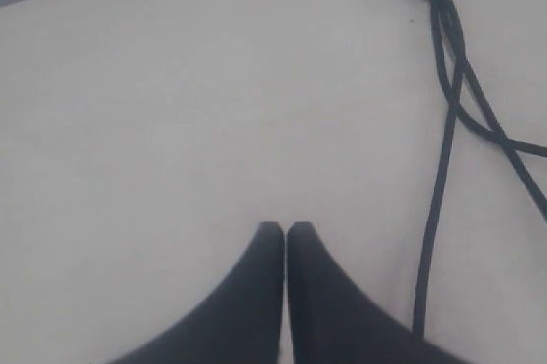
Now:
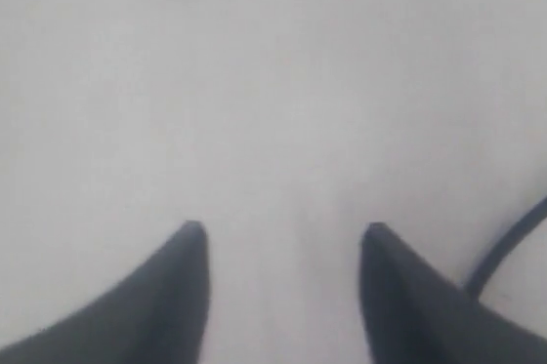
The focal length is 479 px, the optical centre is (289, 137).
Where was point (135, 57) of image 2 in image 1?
[112, 233]
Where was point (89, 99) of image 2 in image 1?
[70, 268]
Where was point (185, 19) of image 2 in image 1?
[153, 203]
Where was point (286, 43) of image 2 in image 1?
[230, 219]
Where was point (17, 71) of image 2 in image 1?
[10, 249]
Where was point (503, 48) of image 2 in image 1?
[379, 219]
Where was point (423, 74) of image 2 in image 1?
[327, 239]
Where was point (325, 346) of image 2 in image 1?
out of view
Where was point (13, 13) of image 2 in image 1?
[12, 202]
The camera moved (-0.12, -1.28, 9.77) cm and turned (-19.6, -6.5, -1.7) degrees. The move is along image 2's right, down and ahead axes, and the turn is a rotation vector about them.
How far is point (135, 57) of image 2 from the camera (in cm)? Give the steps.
Same point in image 1: (112, 233)
Lens distortion: small
With the camera's turn undone = (112, 233) rotated by (19.6, 6.5, 1.7) degrees = (173, 63)
Shift in x = 173 - 135 = 38 px
Pixels from centre = 173 - 289 = -116 px
Depth = (focal length · move right - pixels from centre · move ahead) / shift = (479 · (-0.12) - (-116) · 9.77) / 38 = (-57.48 - (-1133.32)) / 38 = 1075.84 / 38 = 28.3 cm
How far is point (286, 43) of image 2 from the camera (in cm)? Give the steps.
Same point in image 1: (230, 219)
Lens distortion: small
With the camera's turn undone = (230, 219) rotated by (19.6, 6.5, 1.7) degrees = (285, 52)
Shift in y = 52 - 43 = 9 px, too small to triangulate
Depth ≈ 25.9 cm
